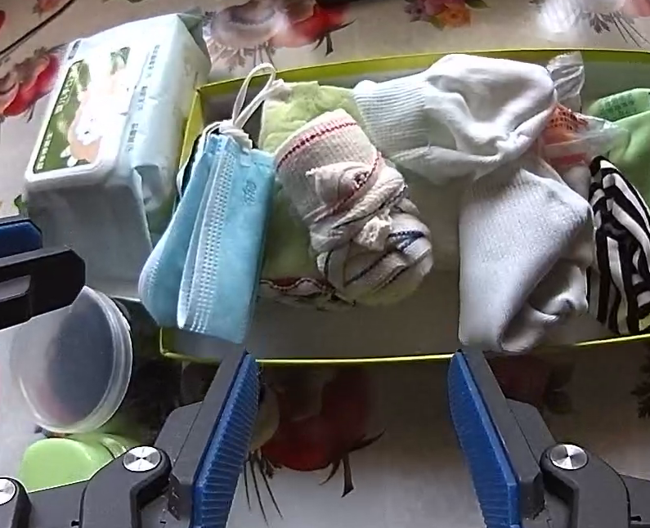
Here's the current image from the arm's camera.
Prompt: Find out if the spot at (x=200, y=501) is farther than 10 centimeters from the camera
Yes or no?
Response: No

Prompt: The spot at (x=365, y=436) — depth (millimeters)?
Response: About 228 millimeters.

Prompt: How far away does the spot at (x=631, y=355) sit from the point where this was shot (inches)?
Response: 8.3 inches.

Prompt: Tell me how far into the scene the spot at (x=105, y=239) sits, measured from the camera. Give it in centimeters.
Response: Close to 24.2 centimeters.

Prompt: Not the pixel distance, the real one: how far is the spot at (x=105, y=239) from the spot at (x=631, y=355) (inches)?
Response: Straight line: 10.6 inches.

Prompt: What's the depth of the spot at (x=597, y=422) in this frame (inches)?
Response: 8.1 inches or so.

